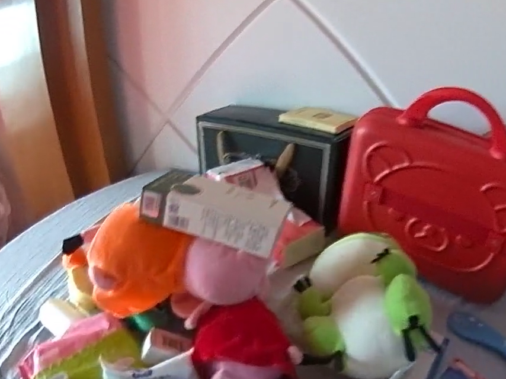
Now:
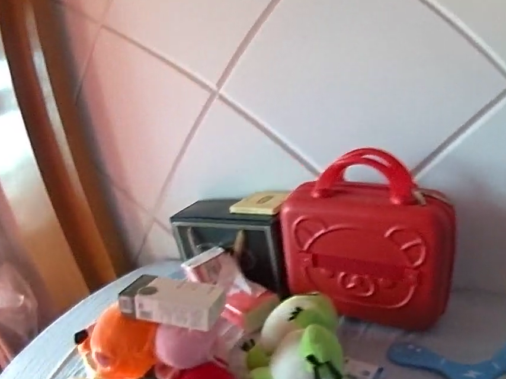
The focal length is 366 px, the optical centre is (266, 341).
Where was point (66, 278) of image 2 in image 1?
[49, 180]
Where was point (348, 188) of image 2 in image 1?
[438, 125]
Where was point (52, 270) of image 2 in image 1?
[34, 170]
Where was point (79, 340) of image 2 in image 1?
[67, 249]
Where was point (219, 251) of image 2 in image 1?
[257, 163]
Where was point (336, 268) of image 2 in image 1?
[408, 211]
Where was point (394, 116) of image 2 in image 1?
[492, 68]
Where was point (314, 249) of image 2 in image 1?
[387, 183]
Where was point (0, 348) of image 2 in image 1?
out of view
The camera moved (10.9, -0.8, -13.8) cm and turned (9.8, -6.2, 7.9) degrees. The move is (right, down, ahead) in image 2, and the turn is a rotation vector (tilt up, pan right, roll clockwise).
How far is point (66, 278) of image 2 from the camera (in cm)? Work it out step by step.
Same point in image 1: (49, 180)
Lens distortion: too large to triangulate
Depth by eye ≈ 109.3 cm
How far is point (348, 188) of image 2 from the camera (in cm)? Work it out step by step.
Same point in image 1: (438, 125)
Lens distortion: too large to triangulate
Depth by eye ≈ 56.4 cm
